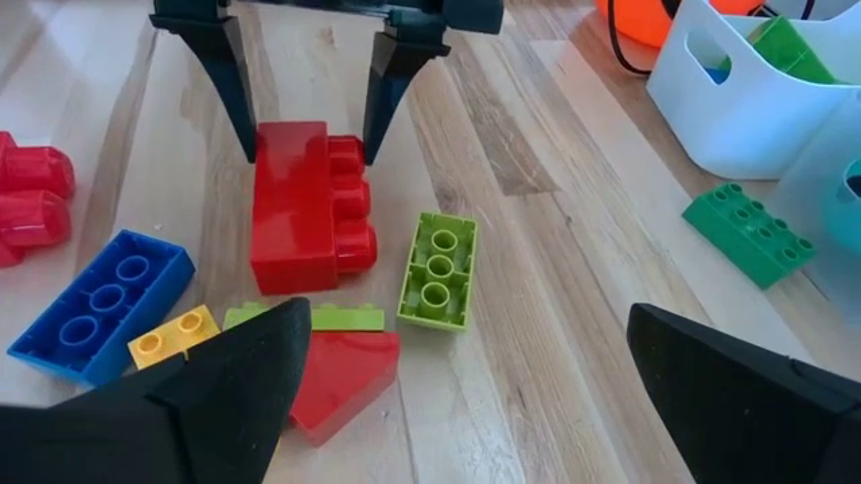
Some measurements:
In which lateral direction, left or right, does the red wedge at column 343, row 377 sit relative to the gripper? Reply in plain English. With respect to the fingers, the red wedge at column 343, row 377 is located on the left.
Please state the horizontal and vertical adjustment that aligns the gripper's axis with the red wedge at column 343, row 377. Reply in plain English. Aligning the claw with the red wedge at column 343, row 377 in gripper coordinates takes 44 millimetres to the left and 50 millimetres down.
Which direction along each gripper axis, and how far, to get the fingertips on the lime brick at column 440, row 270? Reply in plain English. In the end effector's frame, the offset from the fingertips to the lime brick at column 440, row 270 is 6 millimetres to the left, 33 millimetres down and 103 millimetres forward.
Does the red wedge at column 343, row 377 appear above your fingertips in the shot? No.
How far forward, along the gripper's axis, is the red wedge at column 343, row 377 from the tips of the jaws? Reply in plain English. In the gripper's forward direction, the gap from the tips to the red wedge at column 343, row 377 measures 42 millimetres.
